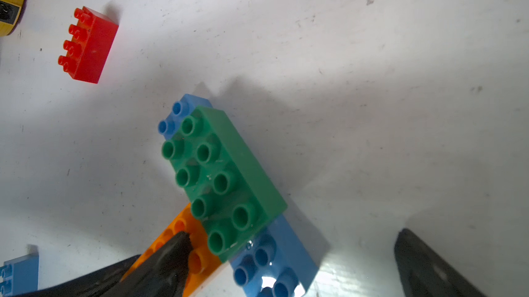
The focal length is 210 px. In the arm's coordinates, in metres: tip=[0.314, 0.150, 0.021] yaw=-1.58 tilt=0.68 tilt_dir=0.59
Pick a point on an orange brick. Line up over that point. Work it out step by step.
Orange brick: at (198, 259)
Where the gripper would land: (314, 221)
Error right in the picture: about -0.039 m
Error up in the picture: about -0.007 m
Picture right, in the arm's axes = (cos(yaw), sin(yaw)) = (cos(-1.58), sin(-1.58)) = (-0.009, -1.000)
Picture up, in the arm's axes = (-sin(yaw), cos(yaw)) = (1.000, -0.009)
Move = error right * picture right + error up * picture up = -0.039 * (-0.009, -1.000) + (-0.007) * (1.000, -0.009) = (-0.007, 0.039) m
Target = tip + move = (0.314, 0.150) + (-0.007, 0.039) = (0.307, 0.189) m
Length of the move = sqrt((-0.007)^2 + 0.039^2) = 0.040 m
Lined up already (within 0.02 m)? 0.040 >= 0.02, so no
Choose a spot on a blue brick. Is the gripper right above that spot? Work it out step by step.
Blue brick: at (275, 270)
Where the gripper would land: (314, 221)
Error right in the picture: about -0.012 m
Error up in the picture: about -0.016 m
Picture right, in the arm's axes = (cos(yaw), sin(yaw)) = (cos(-1.58), sin(-1.58)) = (-0.009, -1.000)
Picture up, in the arm's axes = (-sin(yaw), cos(yaw)) = (1.000, -0.009)
Move = error right * picture right + error up * picture up = -0.012 * (-0.009, -1.000) + (-0.016) * (1.000, -0.009) = (-0.016, 0.012) m
Target = tip + move = (0.314, 0.150) + (-0.016, 0.012) = (0.298, 0.162) m
Length of the move = sqrt((-0.016)^2 + 0.012^2) = 0.02000 m
Lined up (within 0.02 m)? 0.02000 >= 0.02, so no
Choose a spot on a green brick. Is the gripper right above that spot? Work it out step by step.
Green brick: at (224, 179)
Where the gripper would land: (314, 221)
Error right in the picture: about -0.029 m
Error up in the picture: about 0.026 m
Picture right, in the arm's axes = (cos(yaw), sin(yaw)) = (cos(-1.58), sin(-1.58)) = (-0.009, -1.000)
Picture up, in the arm's axes = (-sin(yaw), cos(yaw)) = (1.000, -0.009)
Move = error right * picture right + error up * picture up = -0.029 * (-0.009, -1.000) + 0.026 * (1.000, -0.009) = (0.026, 0.029) m
Target = tip + move = (0.314, 0.150) + (0.026, 0.029) = (0.340, 0.179) m
Length of the move = sqrt(0.026^2 + 0.029^2) = 0.039 m
Lined up (within 0.02 m)? 0.039 >= 0.02, so no
